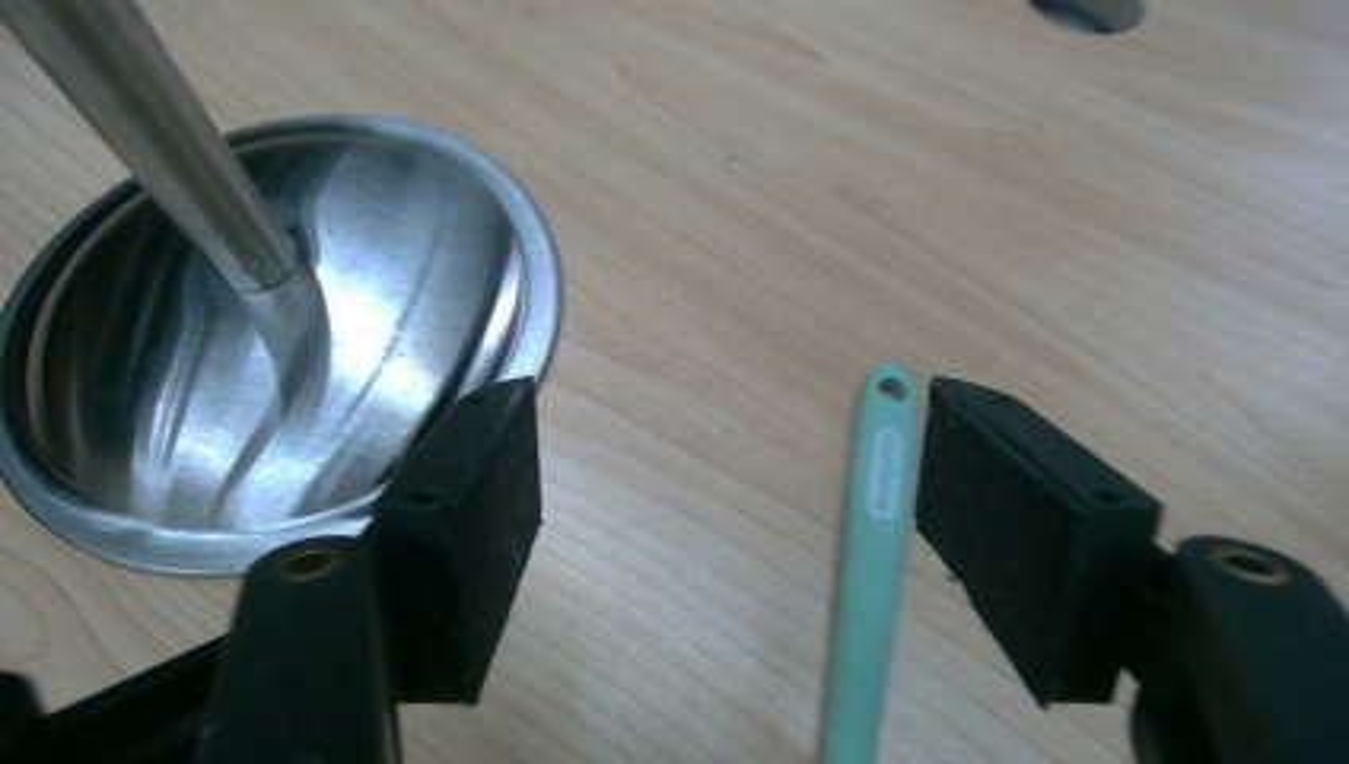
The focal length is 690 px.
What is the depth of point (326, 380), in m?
0.178
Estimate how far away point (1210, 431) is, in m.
0.184
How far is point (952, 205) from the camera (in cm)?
21.9
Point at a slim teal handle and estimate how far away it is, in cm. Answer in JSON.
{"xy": [882, 526], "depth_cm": 16.3}
